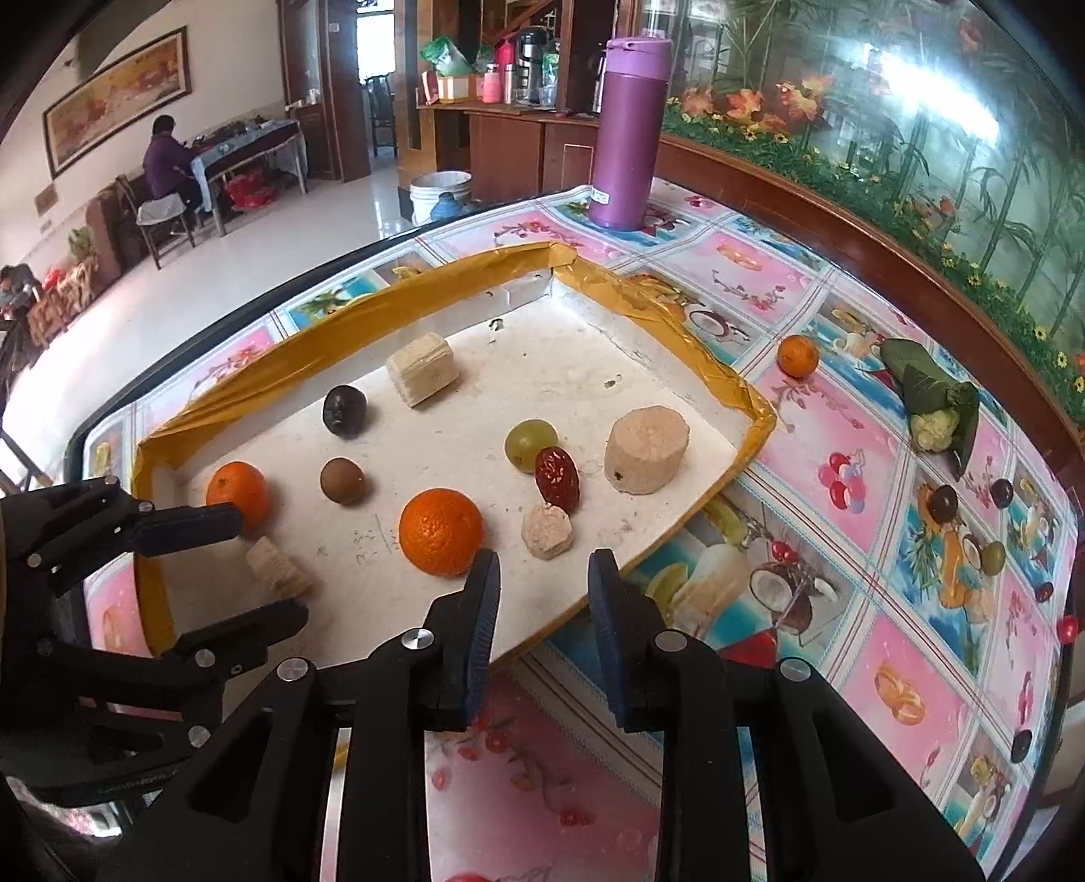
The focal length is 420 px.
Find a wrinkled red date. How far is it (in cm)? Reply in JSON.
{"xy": [555, 469], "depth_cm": 17.7}
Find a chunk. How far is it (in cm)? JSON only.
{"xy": [649, 439], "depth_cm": 18.0}
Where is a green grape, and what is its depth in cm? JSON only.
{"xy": [529, 436], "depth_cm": 19.1}
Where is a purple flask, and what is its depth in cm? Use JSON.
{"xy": [623, 203], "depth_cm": 36.6}
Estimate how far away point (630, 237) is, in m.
0.38
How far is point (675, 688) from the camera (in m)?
0.07
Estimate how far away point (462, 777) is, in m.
0.12
